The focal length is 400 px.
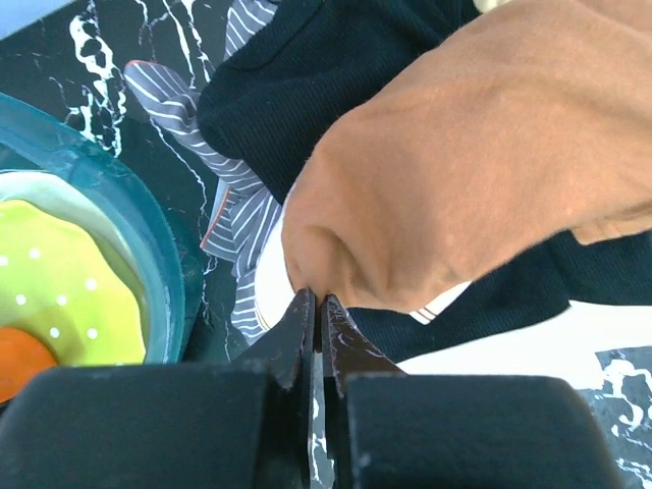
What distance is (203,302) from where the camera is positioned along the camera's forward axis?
0.894 feet

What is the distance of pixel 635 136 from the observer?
0.112 metres

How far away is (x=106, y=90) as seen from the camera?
0.263 m

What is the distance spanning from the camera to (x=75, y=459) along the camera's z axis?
2.9 cm

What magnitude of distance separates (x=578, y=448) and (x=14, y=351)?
31.4cm

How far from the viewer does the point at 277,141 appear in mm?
158

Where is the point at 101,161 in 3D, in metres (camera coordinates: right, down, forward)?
(-0.107, -0.041, 0.186)

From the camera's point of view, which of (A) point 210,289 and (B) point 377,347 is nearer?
(B) point 377,347

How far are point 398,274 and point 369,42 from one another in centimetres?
9.2

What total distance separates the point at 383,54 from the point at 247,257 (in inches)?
4.72

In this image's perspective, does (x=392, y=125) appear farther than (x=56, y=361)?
No

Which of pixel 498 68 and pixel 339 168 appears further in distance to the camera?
pixel 339 168

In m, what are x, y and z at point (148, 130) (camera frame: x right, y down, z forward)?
(-0.119, -0.078, 0.261)

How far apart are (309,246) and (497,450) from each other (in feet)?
0.346

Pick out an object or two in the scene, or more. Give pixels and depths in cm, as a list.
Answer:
- underwear (489, 163): 11.2 cm

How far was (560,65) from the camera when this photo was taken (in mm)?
105

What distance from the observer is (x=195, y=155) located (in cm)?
25.8

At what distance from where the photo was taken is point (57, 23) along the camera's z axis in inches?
10.35
